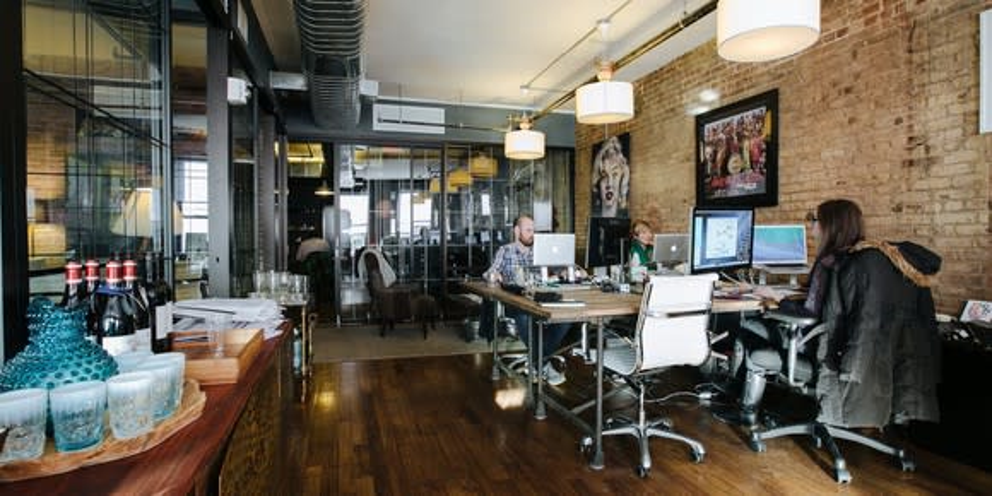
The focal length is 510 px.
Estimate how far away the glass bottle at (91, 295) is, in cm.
119.4
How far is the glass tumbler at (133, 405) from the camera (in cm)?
94.1
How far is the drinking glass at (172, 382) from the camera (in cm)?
106.2
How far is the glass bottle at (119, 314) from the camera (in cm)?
121.9
